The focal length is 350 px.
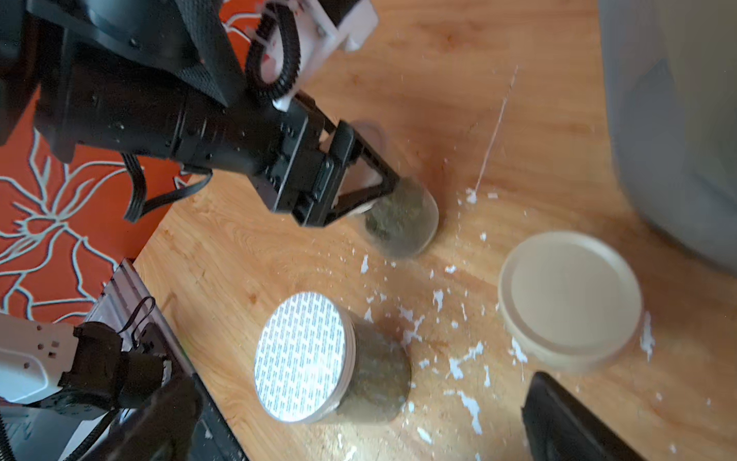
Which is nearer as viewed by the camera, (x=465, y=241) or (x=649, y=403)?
(x=649, y=403)

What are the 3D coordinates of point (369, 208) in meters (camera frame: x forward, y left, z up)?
(0.305, -0.001, 0.020)

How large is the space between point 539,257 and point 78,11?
0.289 m

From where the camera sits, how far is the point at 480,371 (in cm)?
31.5

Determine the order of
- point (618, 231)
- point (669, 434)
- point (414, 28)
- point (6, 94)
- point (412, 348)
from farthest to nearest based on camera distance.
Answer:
point (414, 28)
point (412, 348)
point (618, 231)
point (669, 434)
point (6, 94)

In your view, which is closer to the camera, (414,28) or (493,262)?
(493,262)

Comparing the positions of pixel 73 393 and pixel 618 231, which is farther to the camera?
pixel 73 393

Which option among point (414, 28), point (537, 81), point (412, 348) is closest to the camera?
point (412, 348)

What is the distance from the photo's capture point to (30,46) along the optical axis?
5.82 inches

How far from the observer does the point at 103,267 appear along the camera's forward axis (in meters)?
0.688

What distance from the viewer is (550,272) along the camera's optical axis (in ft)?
0.788

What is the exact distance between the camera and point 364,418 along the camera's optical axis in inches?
11.89

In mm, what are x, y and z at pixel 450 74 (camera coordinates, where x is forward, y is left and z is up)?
(455, -110, 198)

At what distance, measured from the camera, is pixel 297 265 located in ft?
1.526

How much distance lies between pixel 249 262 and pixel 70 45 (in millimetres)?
384

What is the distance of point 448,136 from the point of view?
0.421m

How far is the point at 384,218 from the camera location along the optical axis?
333 millimetres

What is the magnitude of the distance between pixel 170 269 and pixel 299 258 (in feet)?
0.950

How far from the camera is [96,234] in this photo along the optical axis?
0.660 m

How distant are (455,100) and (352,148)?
0.791 feet

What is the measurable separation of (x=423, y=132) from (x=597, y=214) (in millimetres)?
212

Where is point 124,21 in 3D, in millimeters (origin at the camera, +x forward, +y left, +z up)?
(146, 110, 88)

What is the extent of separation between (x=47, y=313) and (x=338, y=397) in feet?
2.307
